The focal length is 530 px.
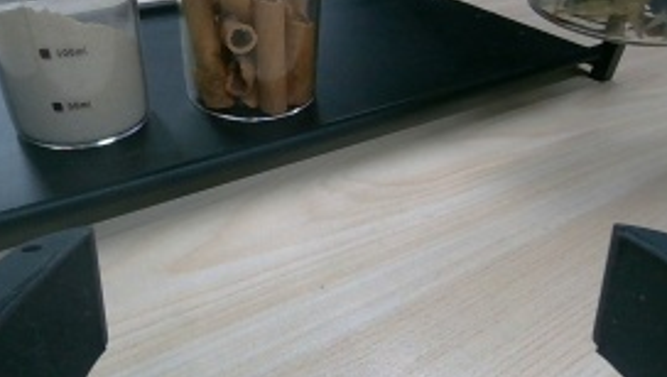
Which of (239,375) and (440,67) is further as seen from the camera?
(440,67)

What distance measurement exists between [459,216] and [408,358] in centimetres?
7.4

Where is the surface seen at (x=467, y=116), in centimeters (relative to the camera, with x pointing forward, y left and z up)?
(28.3, -6.9, 3.7)

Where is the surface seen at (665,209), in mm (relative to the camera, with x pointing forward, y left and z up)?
(223, -135, -9)

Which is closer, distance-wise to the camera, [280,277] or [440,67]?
[280,277]

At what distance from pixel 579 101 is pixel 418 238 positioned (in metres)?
0.17

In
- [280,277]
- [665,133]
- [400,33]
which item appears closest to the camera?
[280,277]

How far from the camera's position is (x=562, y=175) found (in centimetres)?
24.0

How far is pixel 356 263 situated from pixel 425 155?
0.08 m

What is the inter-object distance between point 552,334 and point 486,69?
0.18m

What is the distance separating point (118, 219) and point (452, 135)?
0.522 feet

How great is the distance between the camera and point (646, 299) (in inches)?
3.16

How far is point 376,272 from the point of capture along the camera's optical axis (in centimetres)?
17.9

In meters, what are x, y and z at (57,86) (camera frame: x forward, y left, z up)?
(0.190, 0.101, 0.037)

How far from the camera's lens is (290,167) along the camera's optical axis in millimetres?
229

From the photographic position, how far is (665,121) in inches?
11.55

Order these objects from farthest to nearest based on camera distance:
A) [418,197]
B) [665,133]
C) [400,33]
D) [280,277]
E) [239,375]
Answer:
[400,33], [665,133], [418,197], [280,277], [239,375]

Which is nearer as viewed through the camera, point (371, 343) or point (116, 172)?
point (371, 343)

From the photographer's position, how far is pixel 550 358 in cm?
15.5

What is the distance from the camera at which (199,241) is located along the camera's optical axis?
0.18 meters

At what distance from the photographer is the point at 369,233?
196 millimetres

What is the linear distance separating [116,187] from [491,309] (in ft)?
0.43

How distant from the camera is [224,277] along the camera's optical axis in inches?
6.73
